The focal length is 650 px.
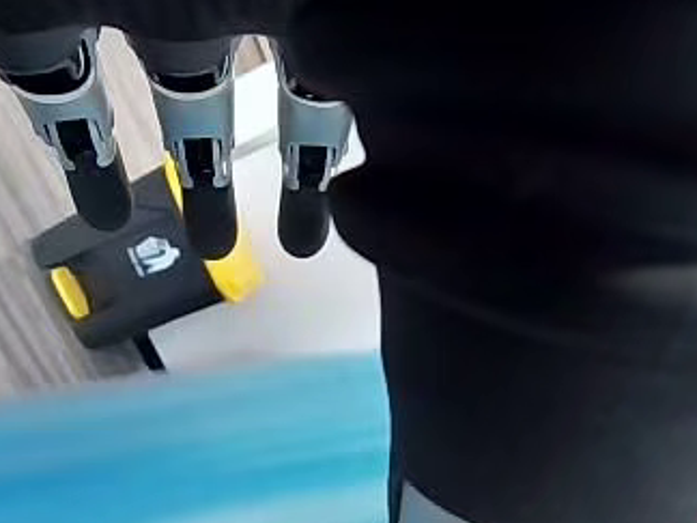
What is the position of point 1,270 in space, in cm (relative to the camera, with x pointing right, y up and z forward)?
(-64.6, -1.8, 120.6)

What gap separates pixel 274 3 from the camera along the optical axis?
71mm

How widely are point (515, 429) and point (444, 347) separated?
0.010 metres

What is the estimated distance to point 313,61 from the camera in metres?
0.068

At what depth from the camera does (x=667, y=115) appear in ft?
0.170

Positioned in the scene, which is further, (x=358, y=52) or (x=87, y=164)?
(x=87, y=164)

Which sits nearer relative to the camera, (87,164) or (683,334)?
(683,334)

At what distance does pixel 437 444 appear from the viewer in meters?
0.066

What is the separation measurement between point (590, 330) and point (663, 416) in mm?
13

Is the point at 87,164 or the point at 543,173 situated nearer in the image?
the point at 543,173

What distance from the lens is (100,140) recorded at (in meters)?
0.163

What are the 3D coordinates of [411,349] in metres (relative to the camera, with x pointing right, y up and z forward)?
(0.006, -0.009, 0.066)

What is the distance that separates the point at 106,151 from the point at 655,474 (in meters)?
0.148

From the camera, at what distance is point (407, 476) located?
0.236 feet

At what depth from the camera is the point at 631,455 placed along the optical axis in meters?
0.061

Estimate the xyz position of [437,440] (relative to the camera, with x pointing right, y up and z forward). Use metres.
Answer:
(0.009, -0.019, 0.066)

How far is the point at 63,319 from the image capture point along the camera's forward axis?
4.389 feet

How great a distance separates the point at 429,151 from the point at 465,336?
0.057 ft

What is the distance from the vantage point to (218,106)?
6.66 inches

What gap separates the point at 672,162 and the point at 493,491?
3.4 cm
